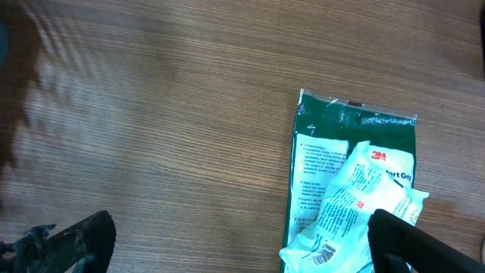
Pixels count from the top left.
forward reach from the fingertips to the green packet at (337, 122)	16.0cm
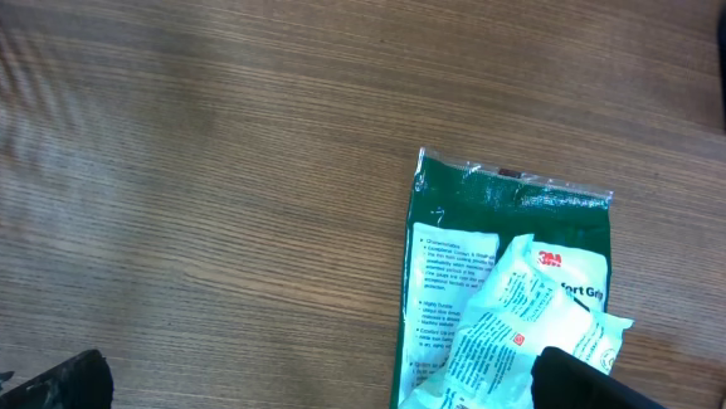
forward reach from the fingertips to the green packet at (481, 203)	16.0cm
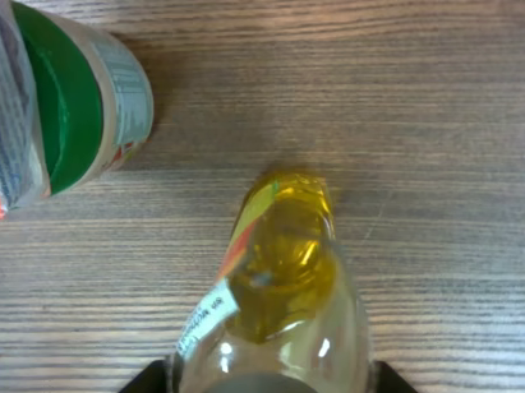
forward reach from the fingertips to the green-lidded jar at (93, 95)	7.0cm
